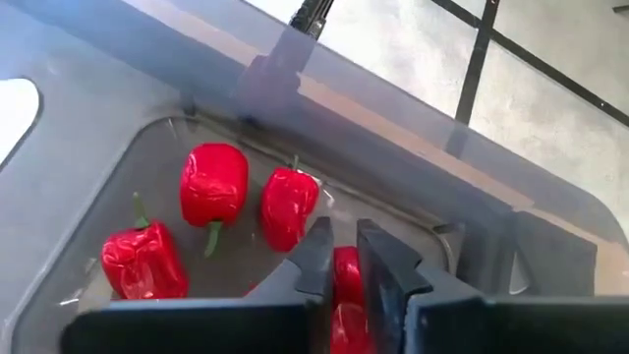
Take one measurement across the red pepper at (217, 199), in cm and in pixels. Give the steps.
Actual span ≈ 2.4 cm
Opposite edges: (180, 198), (244, 201)
Apparent span = √((244 - 180)² + (201 - 198)²) = 64 px
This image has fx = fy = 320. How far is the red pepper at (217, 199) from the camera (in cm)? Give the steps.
Depth = focal length × actual span / apparent span = 320 × 2.4 / 64 = 12.0 cm
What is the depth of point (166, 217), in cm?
14.4
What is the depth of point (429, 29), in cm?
115.8
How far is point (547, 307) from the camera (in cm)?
3.5
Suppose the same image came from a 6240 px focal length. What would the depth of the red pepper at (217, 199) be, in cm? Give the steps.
Depth = focal length × actual span / apparent span = 6240 × 2.4 / 64 = 234.0 cm
